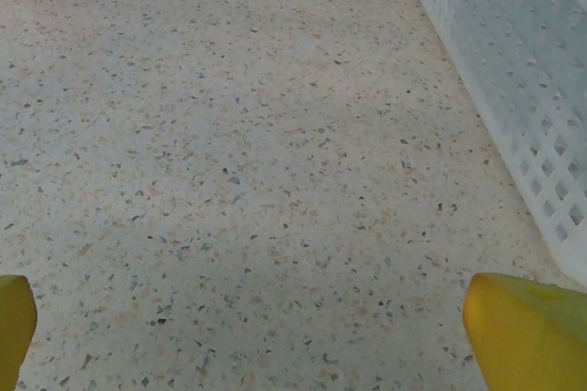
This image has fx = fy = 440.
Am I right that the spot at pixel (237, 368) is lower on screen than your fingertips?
Yes.
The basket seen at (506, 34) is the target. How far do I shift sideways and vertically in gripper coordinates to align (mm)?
Right: 116 mm, then up: 28 mm.
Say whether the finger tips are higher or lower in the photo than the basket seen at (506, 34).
Lower.
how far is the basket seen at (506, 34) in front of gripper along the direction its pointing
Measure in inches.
~4.9 in.
